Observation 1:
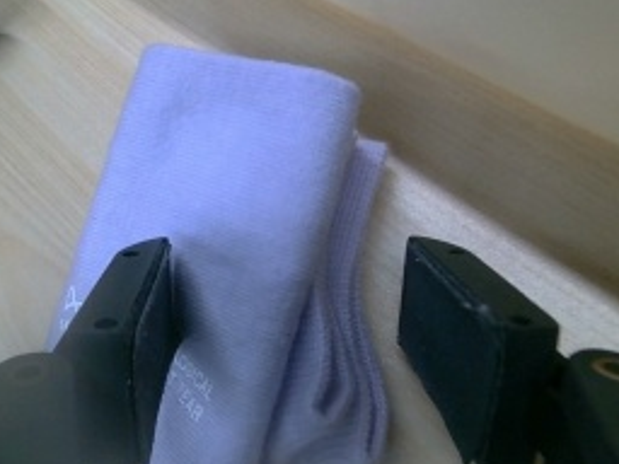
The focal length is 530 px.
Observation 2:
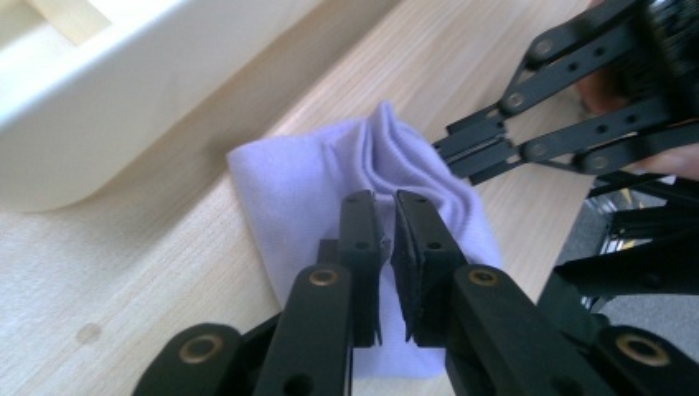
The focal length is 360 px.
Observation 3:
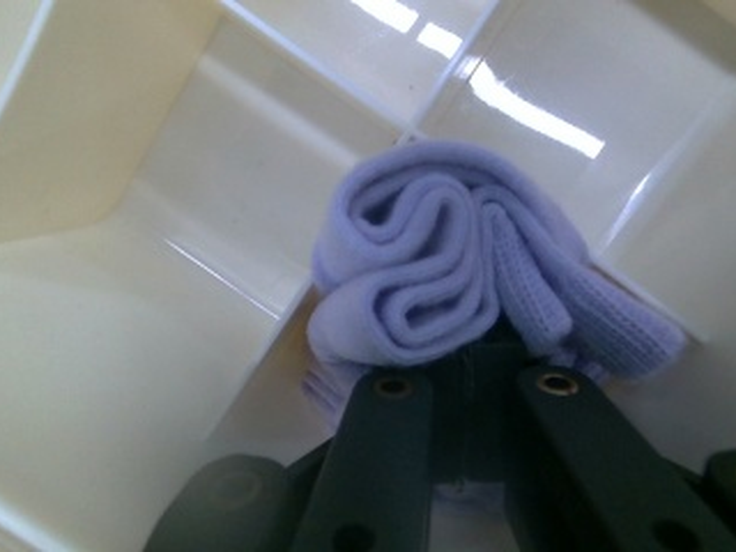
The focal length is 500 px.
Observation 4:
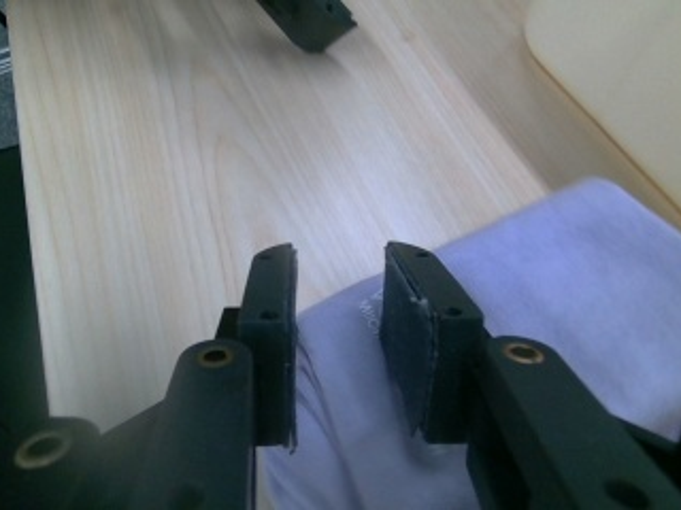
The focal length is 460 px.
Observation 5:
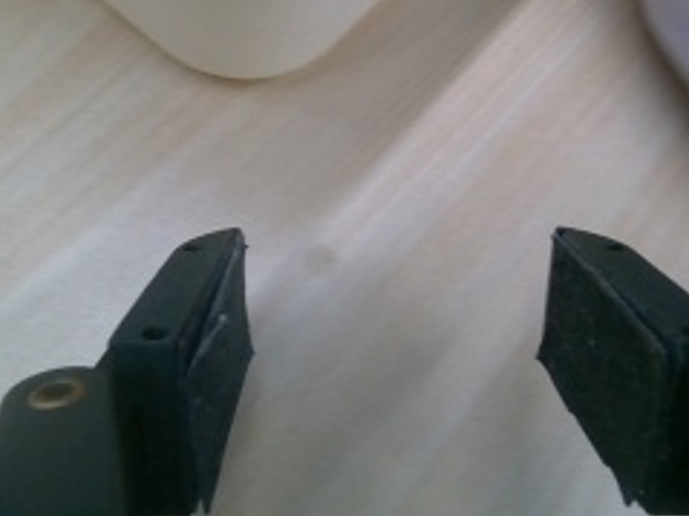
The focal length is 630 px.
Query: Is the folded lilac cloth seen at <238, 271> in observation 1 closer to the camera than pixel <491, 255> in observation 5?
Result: yes
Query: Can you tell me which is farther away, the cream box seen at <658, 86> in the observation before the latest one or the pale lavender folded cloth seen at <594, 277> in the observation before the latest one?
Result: the cream box
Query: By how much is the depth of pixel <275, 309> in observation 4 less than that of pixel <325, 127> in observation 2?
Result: 3.1 in
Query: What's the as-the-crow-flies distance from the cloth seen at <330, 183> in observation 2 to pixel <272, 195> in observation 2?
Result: 0.8 in
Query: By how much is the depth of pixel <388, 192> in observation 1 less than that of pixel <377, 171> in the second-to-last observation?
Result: 1.1 in
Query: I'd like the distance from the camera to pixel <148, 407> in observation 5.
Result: 2.8 in
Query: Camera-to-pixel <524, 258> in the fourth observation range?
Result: 4.0 in
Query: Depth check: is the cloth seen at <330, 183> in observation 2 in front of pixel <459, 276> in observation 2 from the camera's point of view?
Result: no
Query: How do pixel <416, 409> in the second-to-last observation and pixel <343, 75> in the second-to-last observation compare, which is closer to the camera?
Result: pixel <416, 409> in the second-to-last observation
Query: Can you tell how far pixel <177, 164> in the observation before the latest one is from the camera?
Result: 6.0 in
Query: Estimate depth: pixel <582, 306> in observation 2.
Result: 12.5 in
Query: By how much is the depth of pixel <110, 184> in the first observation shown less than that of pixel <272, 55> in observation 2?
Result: 1.5 in
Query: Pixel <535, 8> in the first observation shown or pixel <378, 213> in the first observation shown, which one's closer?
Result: pixel <535, 8> in the first observation shown
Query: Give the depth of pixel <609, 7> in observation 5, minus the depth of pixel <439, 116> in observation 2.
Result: -1.0 in
